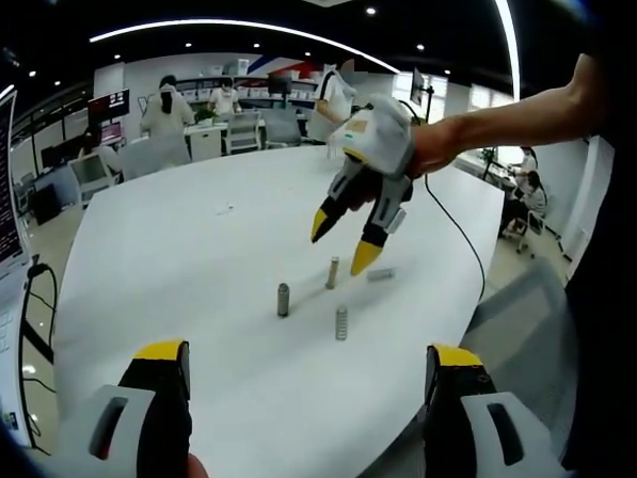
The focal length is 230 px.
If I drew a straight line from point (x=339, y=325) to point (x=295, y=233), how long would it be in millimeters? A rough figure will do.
About 249 millimetres.
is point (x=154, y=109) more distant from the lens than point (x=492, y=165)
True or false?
False.
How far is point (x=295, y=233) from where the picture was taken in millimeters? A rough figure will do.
About 491 millimetres from the camera.
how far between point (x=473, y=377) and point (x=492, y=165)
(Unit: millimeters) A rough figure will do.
Around 3682 millimetres.
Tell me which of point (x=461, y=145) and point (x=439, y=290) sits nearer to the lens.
Should be point (x=461, y=145).
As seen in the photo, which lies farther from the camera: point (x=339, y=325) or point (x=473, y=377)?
point (x=339, y=325)
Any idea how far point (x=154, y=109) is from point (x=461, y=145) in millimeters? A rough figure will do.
Close to 2649 millimetres.
